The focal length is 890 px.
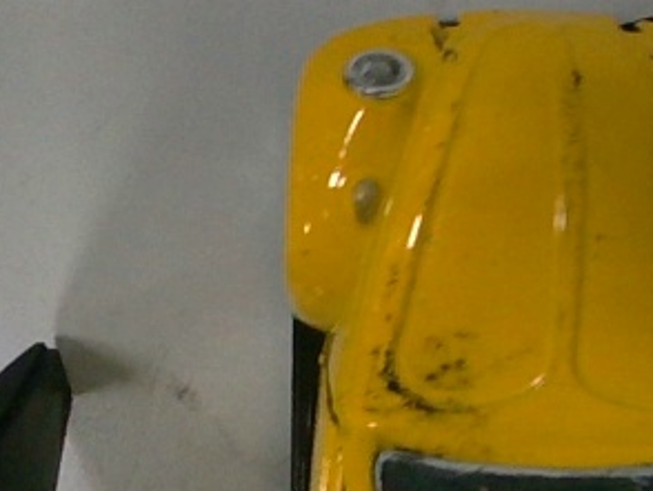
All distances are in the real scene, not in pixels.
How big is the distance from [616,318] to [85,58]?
6.2 centimetres

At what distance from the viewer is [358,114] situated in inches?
2.96

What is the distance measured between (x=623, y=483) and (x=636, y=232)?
2.0cm

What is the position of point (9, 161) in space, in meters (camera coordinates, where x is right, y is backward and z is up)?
(-0.036, -0.100, 0.010)

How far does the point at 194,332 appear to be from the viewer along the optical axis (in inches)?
4.20

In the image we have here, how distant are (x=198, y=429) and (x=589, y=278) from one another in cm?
5.7

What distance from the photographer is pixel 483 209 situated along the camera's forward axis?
2.83 inches

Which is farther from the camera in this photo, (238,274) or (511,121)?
(238,274)

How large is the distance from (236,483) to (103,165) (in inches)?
1.70

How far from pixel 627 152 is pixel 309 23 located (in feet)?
0.127

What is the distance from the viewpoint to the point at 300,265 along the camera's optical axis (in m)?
0.081

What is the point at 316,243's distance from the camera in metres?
0.079

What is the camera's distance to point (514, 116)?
0.073 m

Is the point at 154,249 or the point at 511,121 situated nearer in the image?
the point at 511,121

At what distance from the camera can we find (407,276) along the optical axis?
73mm

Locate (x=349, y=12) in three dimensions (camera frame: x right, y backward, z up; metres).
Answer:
(0.003, -0.095, 0.026)

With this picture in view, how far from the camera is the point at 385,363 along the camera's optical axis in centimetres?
7.3

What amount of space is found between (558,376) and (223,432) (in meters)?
0.052

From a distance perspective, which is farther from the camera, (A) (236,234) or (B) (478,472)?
(A) (236,234)

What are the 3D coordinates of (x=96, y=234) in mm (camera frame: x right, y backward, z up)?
(-27, -103, 1)

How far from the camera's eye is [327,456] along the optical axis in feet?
0.252
